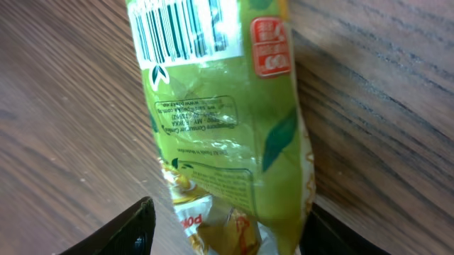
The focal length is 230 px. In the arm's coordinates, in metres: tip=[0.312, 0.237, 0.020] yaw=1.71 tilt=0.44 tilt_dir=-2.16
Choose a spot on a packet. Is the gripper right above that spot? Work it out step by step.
Packet: at (213, 43)
Going straight down, the gripper lands at: (224, 210)
Error right in the picture ≈ 0.006 m, after correcting for the viewing angle (in raw pixels, the point is left of the landing spot)
Error up in the picture ≈ 0.062 m
Picture right, in the arm's axes = (cos(yaw), sin(yaw)) = (cos(1.71), sin(1.71)) = (-0.139, 0.990)
Picture up, in the arm's axes = (-sin(yaw), cos(yaw)) = (-0.990, -0.139)
Move = error right × picture right + error up × picture up = 0.006 × (-0.139, 0.990) + 0.062 × (-0.990, -0.139) = (-0.062, -0.003) m
Target = tip + move = (0.312, 0.237) + (-0.062, -0.003) = (0.250, 0.234) m
Length of the move = √((-0.062)² + (-0.003)²) = 0.062 m
Lined up (within 0.02 m)? 0.062 ≥ 0.02, so no
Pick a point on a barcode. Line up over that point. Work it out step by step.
Barcode: at (186, 31)
Going straight down, the gripper lands at: (224, 210)
Error right in the picture ≈ -0.002 m
Error up in the picture ≈ 0.065 m
Picture right, in the arm's axes = (cos(yaw), sin(yaw)) = (cos(1.71), sin(1.71)) = (-0.139, 0.990)
Picture up, in the arm's axes = (-sin(yaw), cos(yaw)) = (-0.990, -0.139)
Move = error right × picture right + error up × picture up = -0.002 × (-0.139, 0.990) + 0.065 × (-0.990, -0.139) = (-0.064, -0.011) m
Target = tip + move = (0.312, 0.237) + (-0.064, -0.011) = (0.248, 0.226) m
Length of the move = √((-0.064)² + (-0.011)²) = 0.065 m
Already lined up (within 0.02 m)? 0.065 ≥ 0.02, so no
